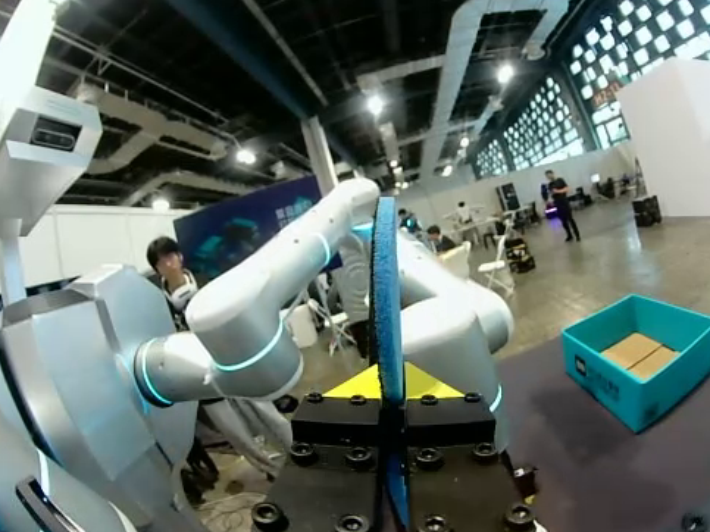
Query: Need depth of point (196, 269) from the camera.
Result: Close to 1.86 meters.
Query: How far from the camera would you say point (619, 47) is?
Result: 3.29 meters from the camera.
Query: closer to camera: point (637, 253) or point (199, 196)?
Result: Point (637, 253) sits closer.
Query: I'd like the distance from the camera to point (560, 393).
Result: 0.64 meters.
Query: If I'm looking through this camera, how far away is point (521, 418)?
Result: Depth: 0.63 meters.
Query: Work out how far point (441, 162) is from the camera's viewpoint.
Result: It's about 6.81 meters away.
